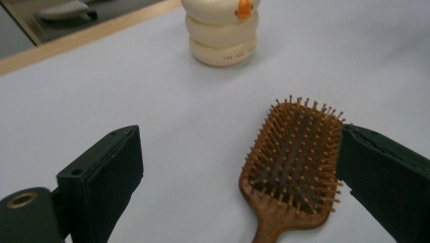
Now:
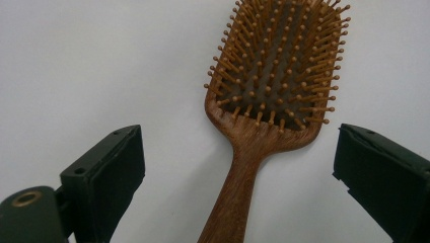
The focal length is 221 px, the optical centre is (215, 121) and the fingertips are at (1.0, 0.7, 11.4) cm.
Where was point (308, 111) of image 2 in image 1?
[319, 200]
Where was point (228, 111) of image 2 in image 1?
[257, 189]
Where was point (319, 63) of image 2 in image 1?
[329, 163]
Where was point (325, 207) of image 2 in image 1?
out of view
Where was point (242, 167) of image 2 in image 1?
[264, 237]
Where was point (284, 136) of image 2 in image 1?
[299, 216]
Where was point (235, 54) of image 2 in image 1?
[266, 147]
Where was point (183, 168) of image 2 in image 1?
[214, 231]
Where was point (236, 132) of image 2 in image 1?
[261, 207]
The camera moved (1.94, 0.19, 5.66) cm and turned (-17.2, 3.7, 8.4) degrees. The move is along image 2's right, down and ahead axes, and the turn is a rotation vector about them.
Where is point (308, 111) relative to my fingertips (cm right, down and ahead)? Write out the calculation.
Match in image 1: (319, 200)
Lens distortion: small
Without the rotation = (319, 200) rotated by (17.2, -3.7, -8.4) degrees = (302, 116)
Shift in x = 302 - 308 = -6 px, too small to triangulate
Depth by eye ≈ 14.3 cm
Right of the camera = (x - centre x) · depth / focal length = (308 - 215) · 14.3 / 221 = 6.0 cm
Down from the camera = (y - centre y) · depth / focal length = (111 - 121) · 14.3 / 221 = -0.6 cm
Offset = (right, down, depth) - fingertips = (6.0, -0.6, 14.3) - (1.0, 0.7, 11.4) = (5.0, -1.3, 2.9) cm
Would closing now pinch that exact spot? no
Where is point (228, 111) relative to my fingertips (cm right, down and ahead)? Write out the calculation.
Match in image 1: (257, 189)
Lens distortion: small
Without the rotation = (257, 189) rotated by (17.2, -3.7, -8.4) degrees = (245, 115)
Shift in x = 245 - 228 = 17 px
Pixels from centre = 245 - 215 = 30 px
Depth = (focal length · move right - pixels from centre · move ahead) / shift = (221 · 1.94 - 30 · 5.66) / 17 = (428.74 - 169.8) / 17 = 258.94 / 17 = 15.2 cm
Right of the camera = (x - centre x) · depth / focal length = (228 - 215) · 15.2 / 221 = 0.9 cm
Down from the camera = (y - centre y) · depth / focal length = (111 - 121) · 15.2 / 221 = -0.7 cm
Offset = (right, down, depth) - fingertips = (0.9, -0.7, 15.2) - (1.0, 0.7, 11.4) = (-0.1, -1.4, 3.8) cm
Would closing now pinch that exact spot? no
